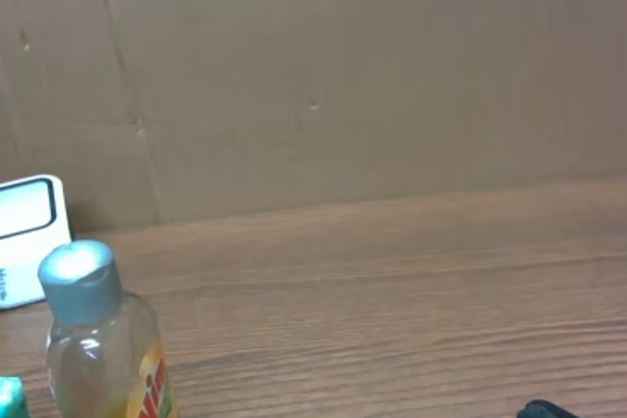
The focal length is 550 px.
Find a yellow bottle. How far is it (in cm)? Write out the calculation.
Position in the image: (106, 352)
Edge pixels: (60, 408), (166, 377)
Size in the image = √((166 - 60)² + (408 - 377)²) = 110 px
Actual size ≈ 4.7 cm
Distance from the camera = focal length · actual size / size in the image = 550 · 4.7 / 110 = 23.5 cm
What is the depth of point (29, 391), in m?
0.411
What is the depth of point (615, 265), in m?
0.441
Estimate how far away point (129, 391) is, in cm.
23.4
